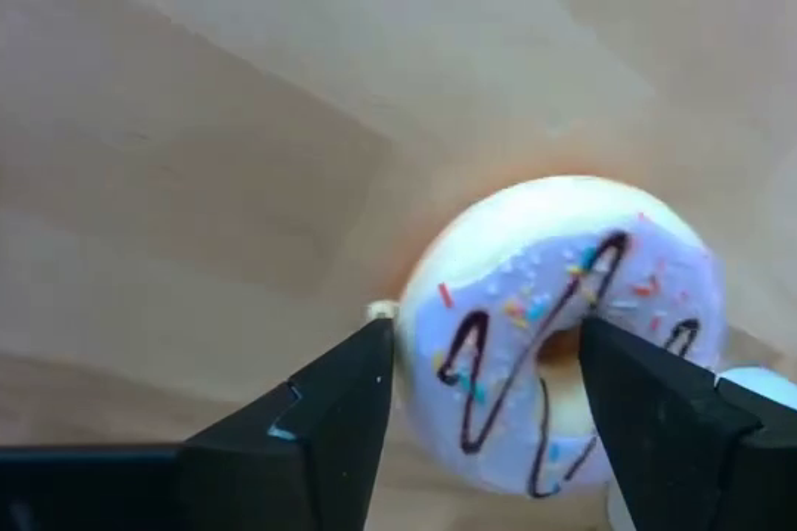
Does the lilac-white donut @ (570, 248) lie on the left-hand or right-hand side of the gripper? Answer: right
